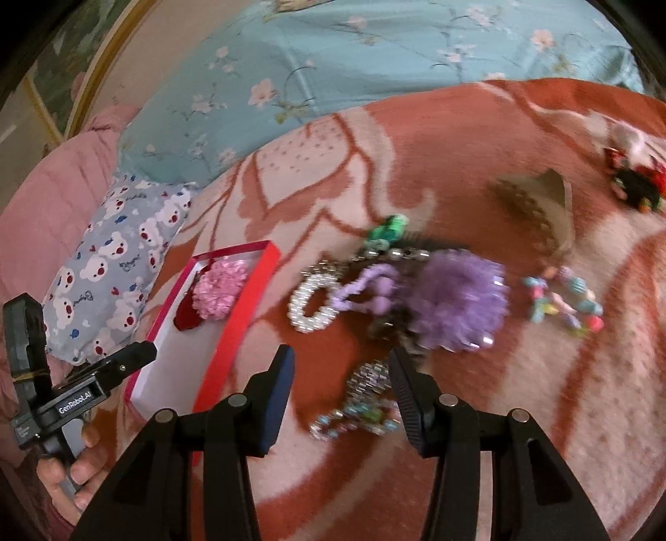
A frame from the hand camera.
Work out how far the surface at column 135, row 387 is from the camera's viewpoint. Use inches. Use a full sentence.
The surface at column 135, row 387 is at a depth of 11.6 inches.
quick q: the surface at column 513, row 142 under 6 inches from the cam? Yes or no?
No
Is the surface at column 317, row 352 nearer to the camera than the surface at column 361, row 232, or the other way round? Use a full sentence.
Looking at the surface at column 361, row 232 and the surface at column 317, row 352, the camera sits closer to the surface at column 317, row 352.
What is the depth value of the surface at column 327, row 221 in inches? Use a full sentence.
The range from the camera to the surface at column 327, row 221 is 13.1 inches.
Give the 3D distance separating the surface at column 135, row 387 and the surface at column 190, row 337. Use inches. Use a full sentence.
Measured point to point, the surface at column 135, row 387 and the surface at column 190, row 337 are 5.9 inches apart.
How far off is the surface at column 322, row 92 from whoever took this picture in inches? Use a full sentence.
The range from the camera to the surface at column 322, row 92 is 14.8 inches.
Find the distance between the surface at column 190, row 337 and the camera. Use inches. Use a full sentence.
The surface at column 190, row 337 is at a depth of 12.5 inches.
